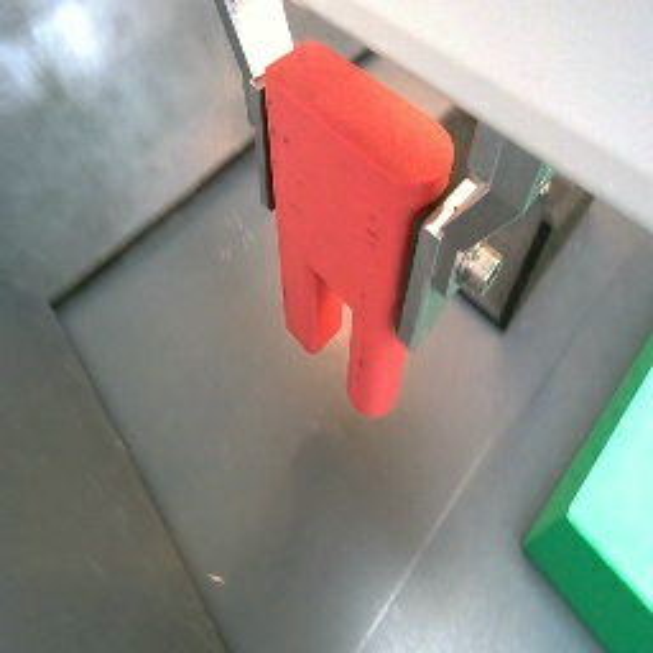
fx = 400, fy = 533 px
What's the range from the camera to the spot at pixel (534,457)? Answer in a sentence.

The spot at pixel (534,457) is at a depth of 22.2 cm.

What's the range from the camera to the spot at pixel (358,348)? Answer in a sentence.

The spot at pixel (358,348) is at a depth of 17.0 cm.

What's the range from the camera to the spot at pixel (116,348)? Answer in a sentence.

The spot at pixel (116,348) is at a depth of 26.4 cm.

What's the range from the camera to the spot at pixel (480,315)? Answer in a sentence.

The spot at pixel (480,315) is at a depth of 26.3 cm.

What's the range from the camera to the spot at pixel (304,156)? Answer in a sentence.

The spot at pixel (304,156) is at a depth of 13.9 cm.

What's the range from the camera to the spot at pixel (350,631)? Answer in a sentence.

The spot at pixel (350,631) is at a depth of 19.1 cm.

